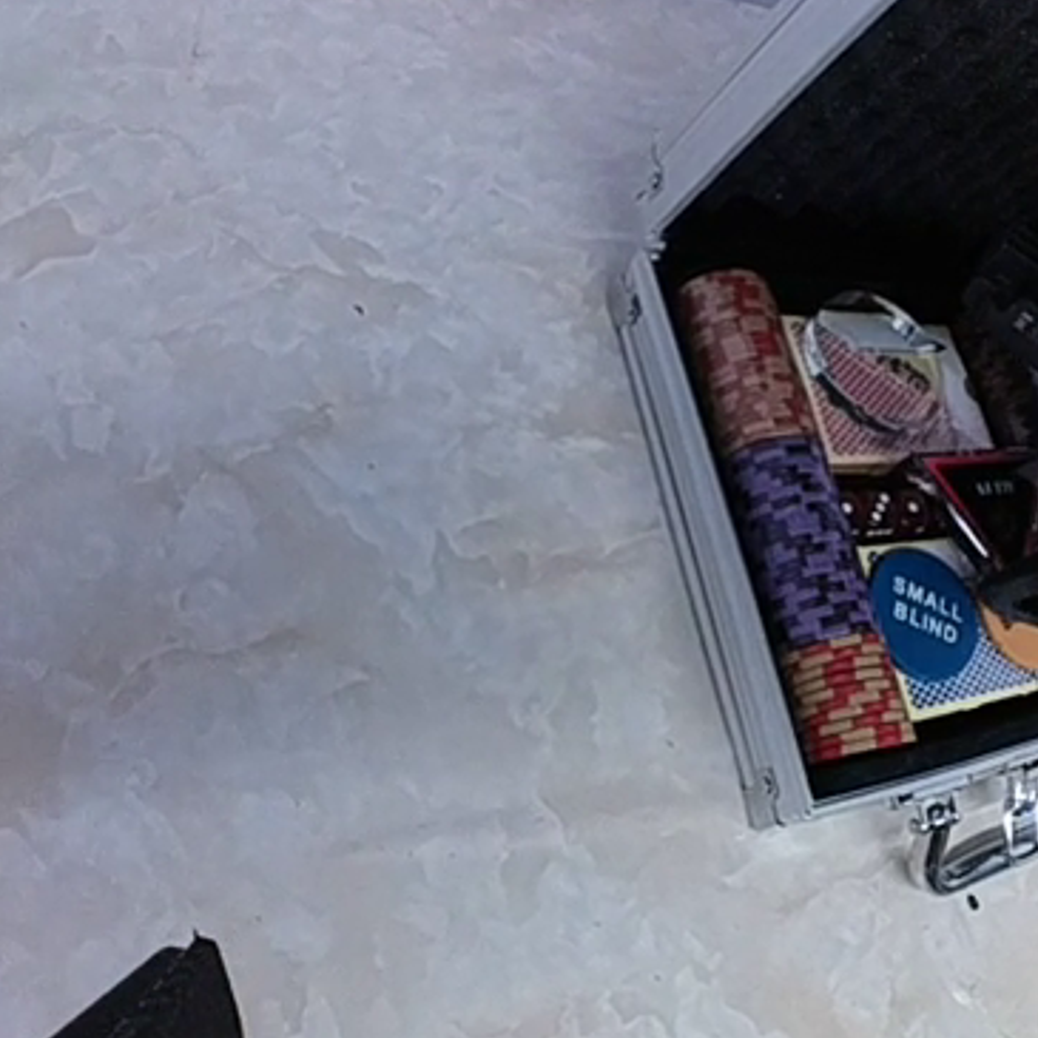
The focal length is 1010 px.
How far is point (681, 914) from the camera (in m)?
0.290
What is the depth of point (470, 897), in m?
0.268
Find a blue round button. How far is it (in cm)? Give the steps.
Pixel: (928, 621)
Edge pixels: (905, 550), (948, 677)
Size in the image = sqrt((948 - 905)^2 + (677 - 550)^2) = 134 px
True size: about 4.8 cm
Distance from the camera = focal length * true size / size in the image = 1010 * 4.8 / 134 = 36.2 cm
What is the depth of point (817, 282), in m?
0.380
